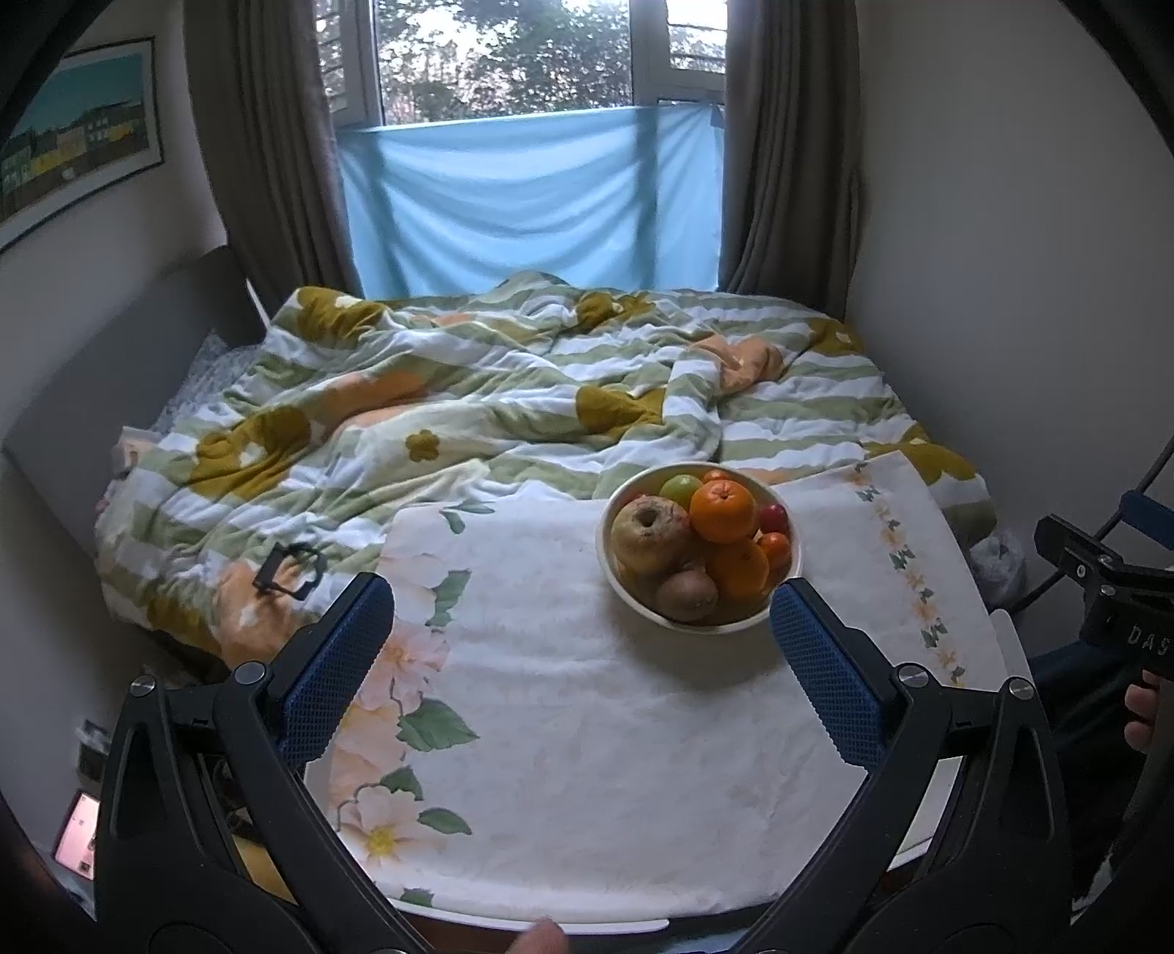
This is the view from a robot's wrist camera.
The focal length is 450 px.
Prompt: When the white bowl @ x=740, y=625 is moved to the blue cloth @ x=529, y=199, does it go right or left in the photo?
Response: left

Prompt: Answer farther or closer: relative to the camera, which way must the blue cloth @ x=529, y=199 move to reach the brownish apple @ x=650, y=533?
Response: closer

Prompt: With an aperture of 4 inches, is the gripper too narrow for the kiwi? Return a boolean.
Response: false

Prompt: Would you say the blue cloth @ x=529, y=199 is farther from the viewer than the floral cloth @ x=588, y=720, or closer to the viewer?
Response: farther

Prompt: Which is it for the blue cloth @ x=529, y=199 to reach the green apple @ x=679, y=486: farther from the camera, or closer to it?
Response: closer

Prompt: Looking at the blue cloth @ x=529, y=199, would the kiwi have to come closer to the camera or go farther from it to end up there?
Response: farther

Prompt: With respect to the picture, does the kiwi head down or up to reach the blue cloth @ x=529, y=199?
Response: up

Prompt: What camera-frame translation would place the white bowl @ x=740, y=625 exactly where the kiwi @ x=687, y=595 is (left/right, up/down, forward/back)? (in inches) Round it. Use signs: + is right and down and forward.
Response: (-2, -1, 0)

